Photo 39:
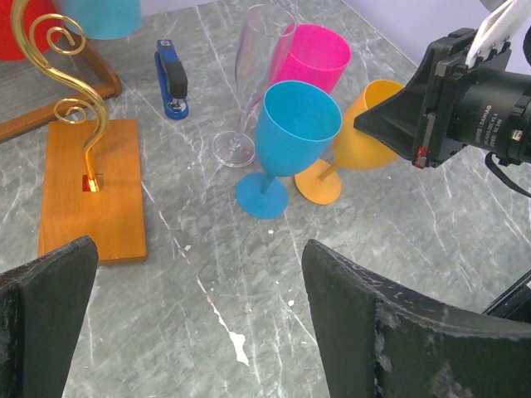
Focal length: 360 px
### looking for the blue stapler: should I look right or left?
Left.

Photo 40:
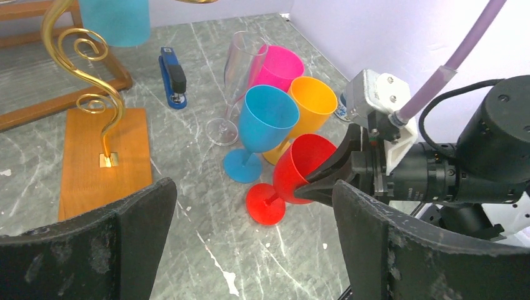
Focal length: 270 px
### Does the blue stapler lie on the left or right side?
Left.

